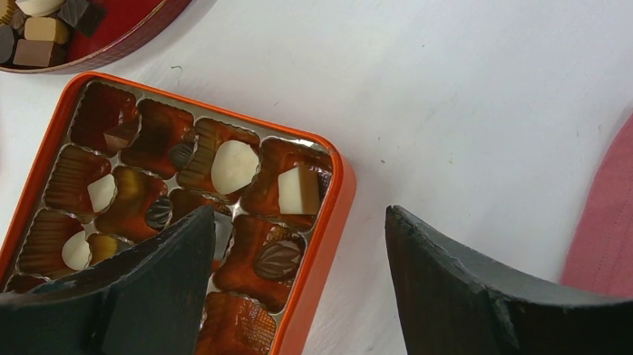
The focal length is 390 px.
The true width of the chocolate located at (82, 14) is 3 cm.
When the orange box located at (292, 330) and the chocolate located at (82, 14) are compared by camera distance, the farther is the chocolate.
